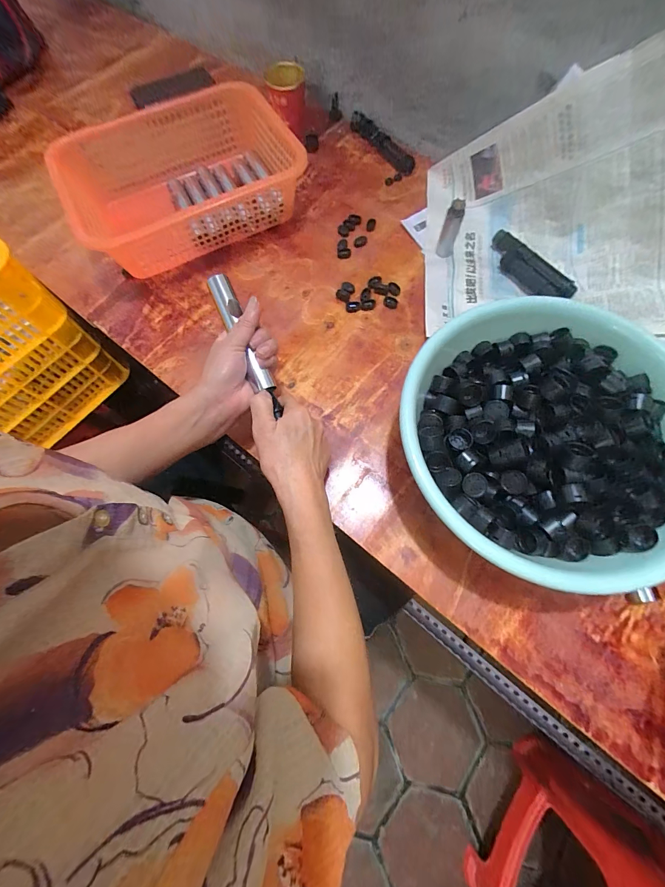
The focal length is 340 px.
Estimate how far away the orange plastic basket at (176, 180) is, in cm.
53.8
